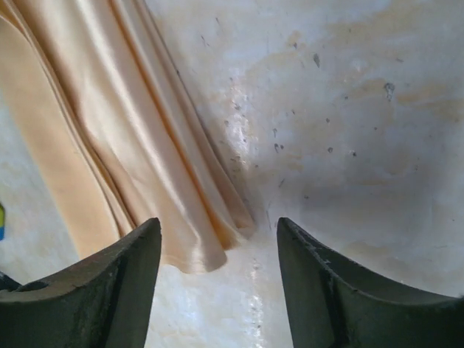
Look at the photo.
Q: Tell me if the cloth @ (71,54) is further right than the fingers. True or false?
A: false
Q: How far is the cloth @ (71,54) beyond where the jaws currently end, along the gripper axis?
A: About 106 mm, forward only.
